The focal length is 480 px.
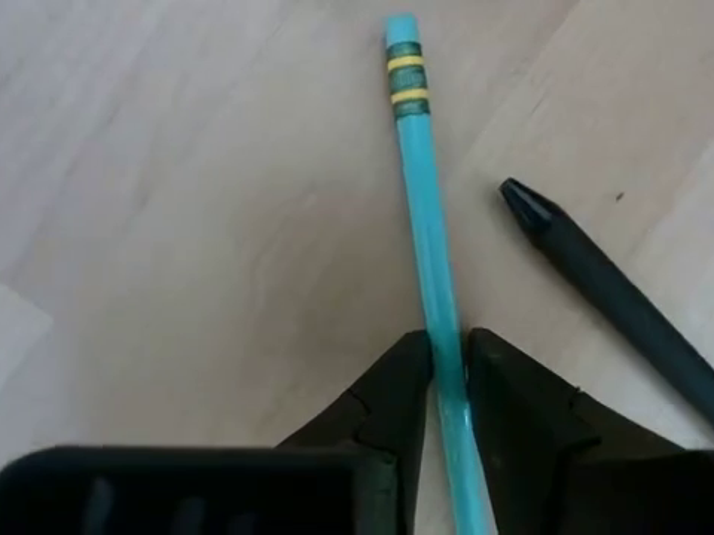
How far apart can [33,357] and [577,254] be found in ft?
0.324

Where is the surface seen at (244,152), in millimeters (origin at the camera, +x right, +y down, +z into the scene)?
(-19, -20, 85)

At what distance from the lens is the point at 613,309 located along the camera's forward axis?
89 millimetres

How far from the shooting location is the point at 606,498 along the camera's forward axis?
1.70 inches

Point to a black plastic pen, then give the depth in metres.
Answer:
(626,314), 0.089 metres

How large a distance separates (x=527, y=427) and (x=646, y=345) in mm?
45

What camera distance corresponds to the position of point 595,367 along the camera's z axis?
0.302ft

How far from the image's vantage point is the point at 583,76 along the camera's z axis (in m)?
0.085

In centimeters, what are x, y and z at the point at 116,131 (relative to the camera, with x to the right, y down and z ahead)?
(-4.0, -2.3, 8.3)

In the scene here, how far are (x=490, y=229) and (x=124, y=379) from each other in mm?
71

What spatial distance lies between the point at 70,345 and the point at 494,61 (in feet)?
0.295

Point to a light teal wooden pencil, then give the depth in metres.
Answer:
(418,210), 0.085 metres

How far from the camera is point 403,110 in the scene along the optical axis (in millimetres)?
83

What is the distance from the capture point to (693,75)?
0.086 meters

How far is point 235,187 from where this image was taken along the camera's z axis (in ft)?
0.280

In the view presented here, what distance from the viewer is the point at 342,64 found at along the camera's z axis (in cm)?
8.4
